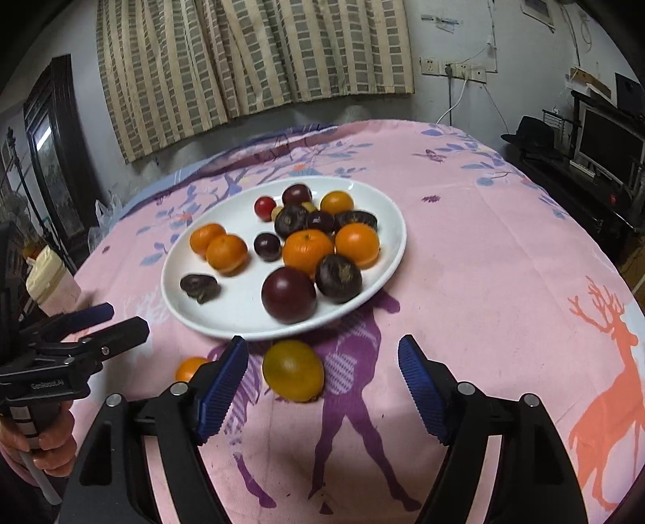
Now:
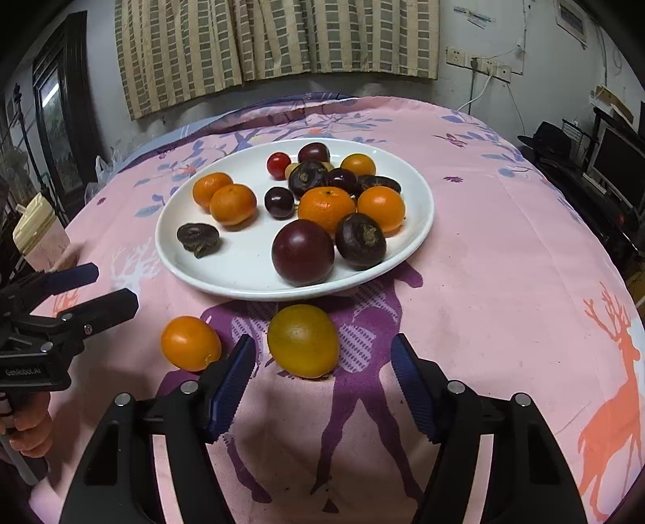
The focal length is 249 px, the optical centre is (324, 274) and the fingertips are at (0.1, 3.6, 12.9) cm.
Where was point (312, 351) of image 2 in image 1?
[300, 378]
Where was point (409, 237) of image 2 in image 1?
[384, 266]
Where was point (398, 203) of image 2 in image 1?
[371, 237]
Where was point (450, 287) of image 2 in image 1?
[427, 308]
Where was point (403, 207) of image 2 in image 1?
[377, 239]
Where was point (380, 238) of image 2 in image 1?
[355, 273]
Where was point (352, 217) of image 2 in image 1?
[327, 258]
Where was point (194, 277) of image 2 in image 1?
[198, 324]
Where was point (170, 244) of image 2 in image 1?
[175, 294]
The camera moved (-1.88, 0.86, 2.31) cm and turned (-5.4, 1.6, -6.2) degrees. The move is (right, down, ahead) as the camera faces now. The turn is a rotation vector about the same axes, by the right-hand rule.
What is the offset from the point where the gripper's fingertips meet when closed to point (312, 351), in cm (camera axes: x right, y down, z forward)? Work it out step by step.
In image 1: (300, 378)
Lens distortion: too large to triangulate
Depth ≈ 11.6 cm
Right of the camera = (x - centre x) × depth / focal length = (312 - 324) × 11.6 / 249 = -0.6 cm
Down from the camera = (y - centre y) × depth / focal length = (351 - 274) × 11.6 / 249 = 3.6 cm
From the fingertips = (right, down, depth) - fingertips = (-0.6, 3.6, 11.6) - (0.1, 3.6, 12.9) = (-0.7, 0.0, -1.3) cm
Between the fingers? yes
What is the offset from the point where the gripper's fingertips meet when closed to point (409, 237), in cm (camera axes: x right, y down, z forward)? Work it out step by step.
In image 1: (384, 266)
Lens distortion: too large to triangulate
Depth ≈ 17.3 cm
Right of the camera ≈ 6.3 cm
Down from the camera ≈ -2.7 cm
From the fingertips = (right, down, depth) - fingertips = (6.3, -2.7, 17.3) - (0.1, 3.6, 12.9) = (6.2, -6.3, 4.4) cm
Between the fingers? no
